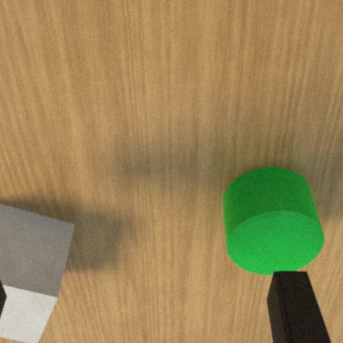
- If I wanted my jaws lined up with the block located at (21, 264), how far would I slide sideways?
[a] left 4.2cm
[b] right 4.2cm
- a
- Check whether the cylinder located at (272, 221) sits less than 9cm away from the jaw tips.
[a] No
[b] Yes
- b
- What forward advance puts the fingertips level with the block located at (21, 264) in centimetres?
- 2.0cm.
